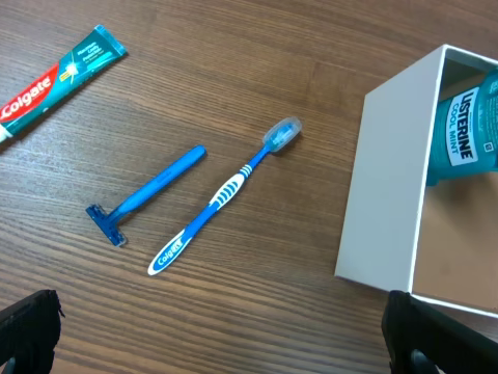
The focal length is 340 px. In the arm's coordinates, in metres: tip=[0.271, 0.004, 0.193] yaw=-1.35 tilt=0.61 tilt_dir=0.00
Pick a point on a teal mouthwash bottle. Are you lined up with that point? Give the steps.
Teal mouthwash bottle: at (494, 129)
Going straight down, the gripper lands at: (186, 256)
Gap right in the picture ~ 0.183 m
Gap up in the picture ~ 0.087 m
Picture right, in the arm's axes = (cos(yaw), sin(yaw)) = (cos(-1.35), sin(-1.35)) = (0.219, -0.976)
Picture up, in the arm's axes = (-sin(yaw), cos(yaw)) = (0.976, 0.219)
Move = gap right * picture right + gap up * picture up = 0.183 * (0.219, -0.976) + 0.087 * (0.976, 0.219) = (0.125, -0.160) m
Goal = tip + move = (0.271, 0.004) + (0.125, -0.160) = (0.396, -0.156) m
Length of the move = sqrt(0.125**2 + (-0.160)**2) = 0.203 m
Lined up (within 0.02 m)? 0.203 >= 0.02, so no
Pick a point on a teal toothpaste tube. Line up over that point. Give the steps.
Teal toothpaste tube: at (100, 50)
Going straight down, the gripper lands at: (186, 256)
Gap right in the picture ~ -0.082 m
Gap up in the picture ~ 0.179 m
Picture right, in the arm's axes = (cos(yaw), sin(yaw)) = (cos(-1.35), sin(-1.35)) = (0.219, -0.976)
Picture up, in the arm's axes = (-sin(yaw), cos(yaw)) = (0.976, 0.219)
Move = gap right * picture right + gap up * picture up = -0.082 * (0.219, -0.976) + 0.179 * (0.976, 0.219) = (0.157, 0.119) m
Goal = tip + move = (0.271, 0.004) + (0.157, 0.119) = (0.428, 0.123) m
Length of the move = sqrt(0.157**2 + 0.119**2) = 0.197 m
Lined up before the move (within 0.02 m)? 0.197 >= 0.02, so no
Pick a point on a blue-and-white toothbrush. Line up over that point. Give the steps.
Blue-and-white toothbrush: at (286, 129)
Going straight down, the gripper lands at: (186, 256)
Gap right in the picture ~ 0.085 m
Gap up in the picture ~ 0.115 m
Picture right, in the arm's axes = (cos(yaw), sin(yaw)) = (cos(-1.35), sin(-1.35)) = (0.219, -0.976)
Picture up, in the arm's axes = (-sin(yaw), cos(yaw)) = (0.976, 0.219)
Move = gap right * picture right + gap up * picture up = 0.085 * (0.219, -0.976) + 0.115 * (0.976, 0.219) = (0.131, -0.058) m
Goal = tip + move = (0.271, 0.004) + (0.131, -0.058) = (0.402, -0.054) m
Length of the move = sqrt(0.131**2 + (-0.058)**2) = 0.143 m
Lined up before the move (within 0.02 m)? 0.143 >= 0.02, so no
